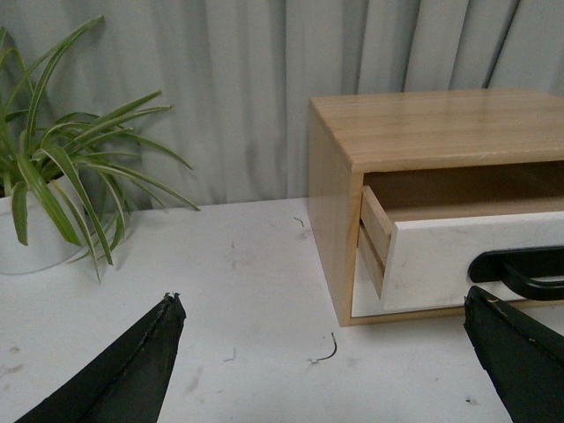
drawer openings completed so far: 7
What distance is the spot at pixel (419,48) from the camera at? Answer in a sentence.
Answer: The camera is separated from the spot at pixel (419,48) by 52.5 cm.
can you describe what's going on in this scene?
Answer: a small wooden cabinet with its drawer pulled open stands on a pale, marked surface, with a potted plant off to the left. a light curtain hangs behind them, and two dark gripper fingers poke in from the bottom corners.
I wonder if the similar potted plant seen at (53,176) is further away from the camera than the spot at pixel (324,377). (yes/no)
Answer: yes
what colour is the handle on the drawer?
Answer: the drawer handle is black.
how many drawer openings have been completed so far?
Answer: 7 drawer openings have been completed so far.
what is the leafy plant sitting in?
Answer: a white pot
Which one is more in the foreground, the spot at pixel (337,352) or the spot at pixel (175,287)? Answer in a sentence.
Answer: From the camera's viewpoint, the closer of the spot at pixel (337,352) and the spot at pixel (175,287) is the spot at pixel (337,352).
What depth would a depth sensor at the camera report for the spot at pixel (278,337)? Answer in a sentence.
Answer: The spot at pixel (278,337) appears at a camera distance of 40.8 cm.
